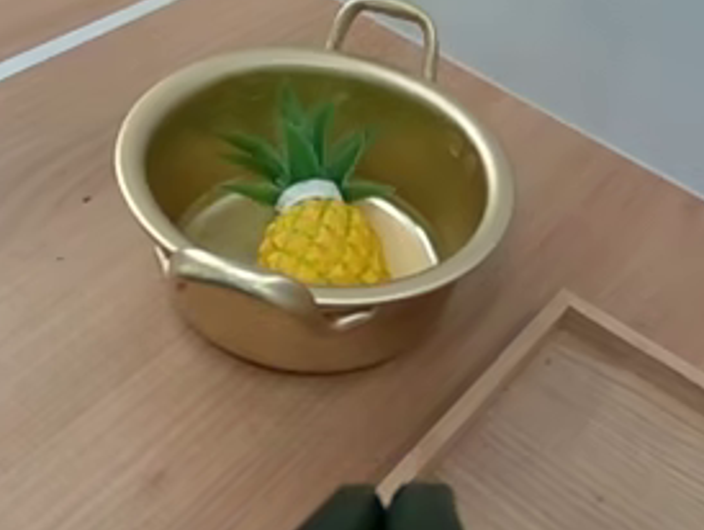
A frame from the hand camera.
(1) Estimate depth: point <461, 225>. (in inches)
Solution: 18.0in.
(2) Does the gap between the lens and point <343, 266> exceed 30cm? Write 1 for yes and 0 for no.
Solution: 1
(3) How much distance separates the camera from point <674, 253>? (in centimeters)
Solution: 51.5cm.
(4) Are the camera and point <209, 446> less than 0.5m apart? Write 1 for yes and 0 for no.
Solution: 1
